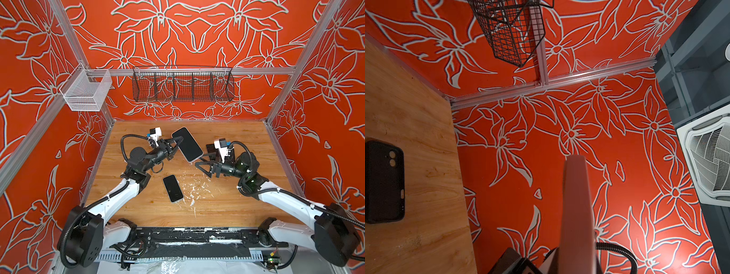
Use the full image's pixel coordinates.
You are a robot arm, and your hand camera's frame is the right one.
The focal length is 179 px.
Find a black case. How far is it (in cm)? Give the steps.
Pixel: (383, 182)
Opposite edges: (384, 142), (384, 222)
Apparent size = 222 − 142 = 80 px
Physical size ≈ 15.2 cm
Distance from the camera = focal length × physical size / apparent size = 179 × 15.2 / 80 = 34.0 cm
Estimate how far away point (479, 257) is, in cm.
70.3
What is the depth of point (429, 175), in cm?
49.3
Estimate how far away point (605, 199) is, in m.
0.766
